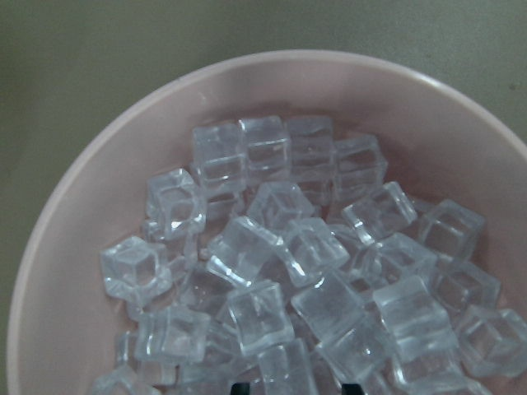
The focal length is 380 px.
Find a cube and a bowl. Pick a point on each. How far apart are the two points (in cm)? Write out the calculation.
Cube: at (257, 309), depth ≈ 16.2 cm
Bowl: at (445, 147), depth ≈ 15.1 cm
Offset across the image ≈ 10.1 cm
Depth offset = 16.2 - 15.1 = 1.1 cm
Total distance = sqrt(offset across the image^2 + depth offset^2) = sqrt(10.1^2 + 1.1^2) = 10.2 cm
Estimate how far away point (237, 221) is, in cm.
16.6
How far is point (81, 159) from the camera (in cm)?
13.1
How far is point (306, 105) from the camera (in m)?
0.16
